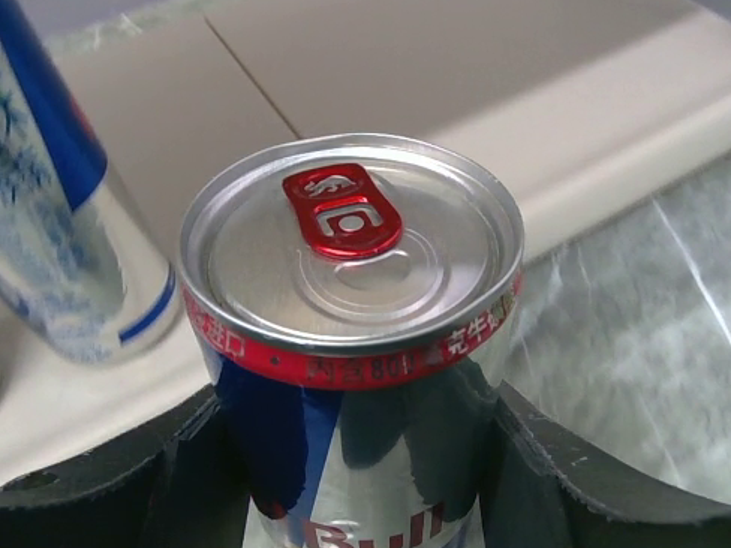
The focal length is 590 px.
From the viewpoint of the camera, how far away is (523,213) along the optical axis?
0.239 metres

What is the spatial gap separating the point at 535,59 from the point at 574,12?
0.164 feet

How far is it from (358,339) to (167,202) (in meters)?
0.216

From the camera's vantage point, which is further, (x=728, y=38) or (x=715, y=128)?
(x=728, y=38)

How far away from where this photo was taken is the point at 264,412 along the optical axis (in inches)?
3.34

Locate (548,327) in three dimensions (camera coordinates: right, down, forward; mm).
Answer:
(74, 22, 234)

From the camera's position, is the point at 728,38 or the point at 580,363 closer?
the point at 580,363

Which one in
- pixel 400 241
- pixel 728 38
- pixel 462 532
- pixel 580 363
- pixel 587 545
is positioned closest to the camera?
pixel 587 545

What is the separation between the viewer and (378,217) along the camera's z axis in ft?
0.295

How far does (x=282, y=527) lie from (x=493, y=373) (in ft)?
0.172

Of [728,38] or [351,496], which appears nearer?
[351,496]

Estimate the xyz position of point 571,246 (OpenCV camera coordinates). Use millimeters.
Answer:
(92, -12, 258)

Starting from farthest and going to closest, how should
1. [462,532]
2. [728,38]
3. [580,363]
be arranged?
1. [728,38]
2. [580,363]
3. [462,532]

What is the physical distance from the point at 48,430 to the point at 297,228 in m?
0.161

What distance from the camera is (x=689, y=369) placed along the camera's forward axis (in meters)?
0.215

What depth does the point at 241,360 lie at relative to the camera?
7.9cm

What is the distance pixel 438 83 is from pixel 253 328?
25.3 centimetres

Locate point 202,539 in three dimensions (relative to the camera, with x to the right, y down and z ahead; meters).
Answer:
(-0.028, 0.045, 0.098)

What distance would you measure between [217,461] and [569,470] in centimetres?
6.2

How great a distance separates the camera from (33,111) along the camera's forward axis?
15.3cm

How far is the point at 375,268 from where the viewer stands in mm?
84

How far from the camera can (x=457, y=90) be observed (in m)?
0.296

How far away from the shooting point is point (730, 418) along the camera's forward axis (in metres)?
0.201
